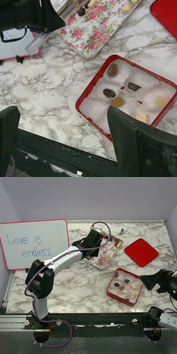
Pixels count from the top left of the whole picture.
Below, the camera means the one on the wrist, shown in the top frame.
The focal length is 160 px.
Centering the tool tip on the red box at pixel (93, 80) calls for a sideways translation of 3.0 inches to the right.
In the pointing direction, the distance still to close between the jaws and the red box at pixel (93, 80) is 8.7 inches.
